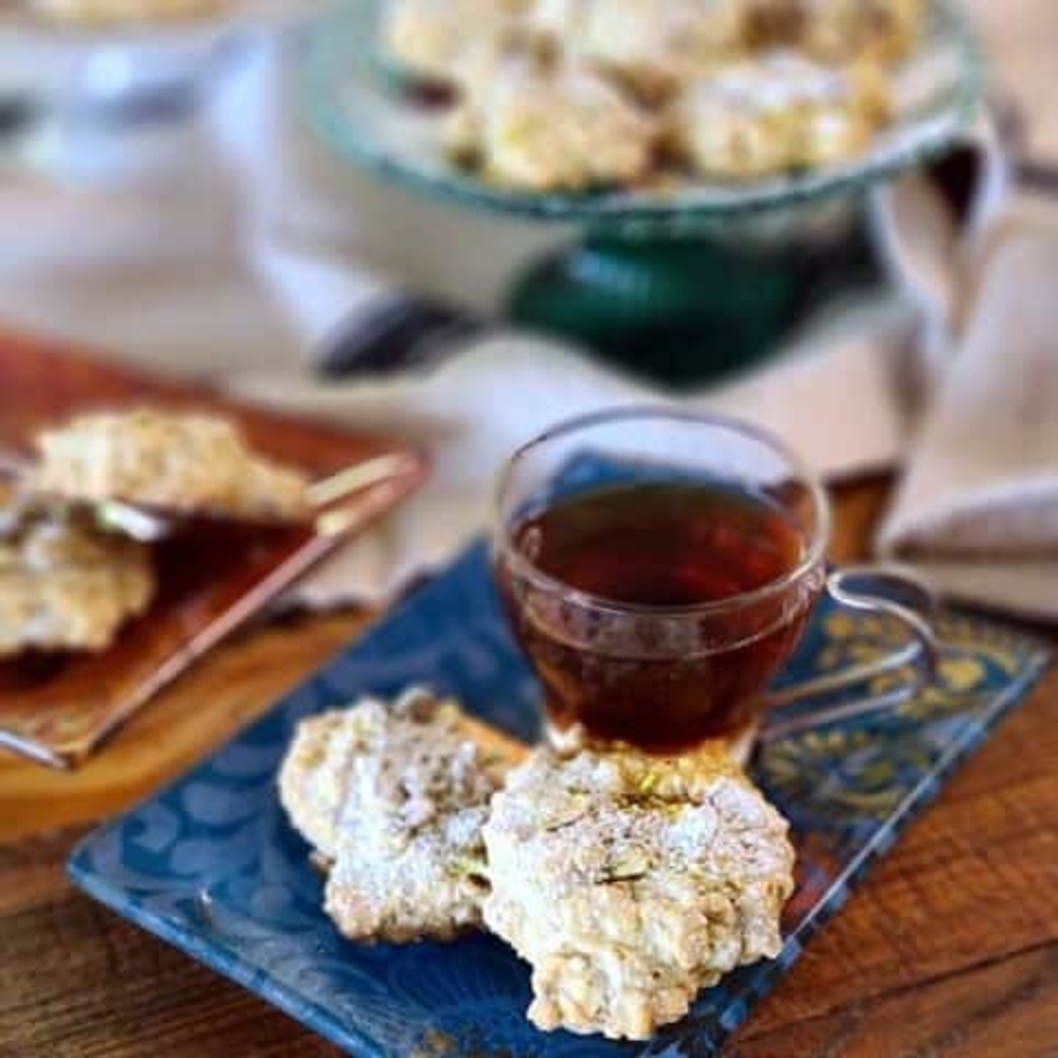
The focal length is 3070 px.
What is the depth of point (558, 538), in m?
0.711
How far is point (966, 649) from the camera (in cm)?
73.5
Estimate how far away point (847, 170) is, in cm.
80.5
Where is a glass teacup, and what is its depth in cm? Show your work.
Pixel: (673, 576)
Edges: (501, 501), (920, 682)
Span in the image = sqrt((920 - 501)**2 + (682 - 501)**2) = 456 px
Actual span ~ 10.5 cm
Distance = focal length * actual span / span in the image = 3070 * 10.5 / 456 = 70.7 cm
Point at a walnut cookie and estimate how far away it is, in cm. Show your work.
Pixel: (633, 882)
Edges: (486, 922), (787, 840)
Span in the image = sqrt((787 - 486)**2 + (922 - 840)**2) = 312 px
Actual span ~ 6.3 cm
Distance = focal length * actual span / span in the image = 3070 * 6.3 / 312 = 62.0 cm
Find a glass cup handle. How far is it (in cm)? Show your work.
Pixel: (858, 675)
Edges: (768, 741), (924, 585)
Span in the image = sqrt((924 - 768)**2 + (741 - 585)**2) = 221 px
Actual span ~ 5.1 cm
Distance = focal length * actual span / span in the image = 3070 * 5.1 / 221 = 70.8 cm
